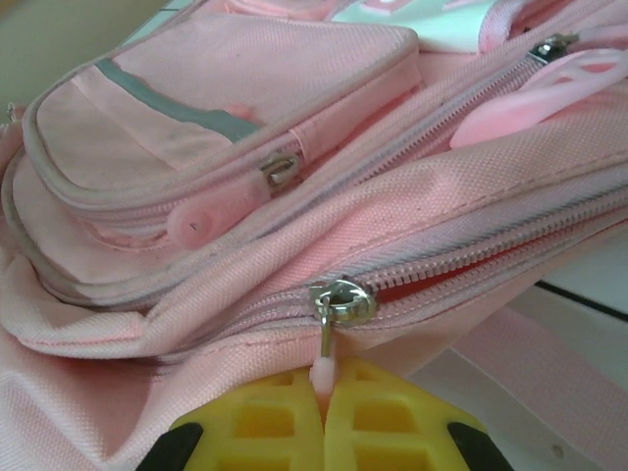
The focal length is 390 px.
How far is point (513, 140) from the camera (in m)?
0.103
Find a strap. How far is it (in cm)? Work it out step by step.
Pixel: (567, 394)
Edges: (534, 414), (579, 356)
Size in the image = √((579 - 534)² + (414 - 356)²) = 73 px
True size ≈ 2.9 cm
Distance from the camera = focal length × true size / size in the image = 390 × 2.9 / 73 = 15.5 cm
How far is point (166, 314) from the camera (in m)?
0.110
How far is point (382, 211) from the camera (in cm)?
10.2
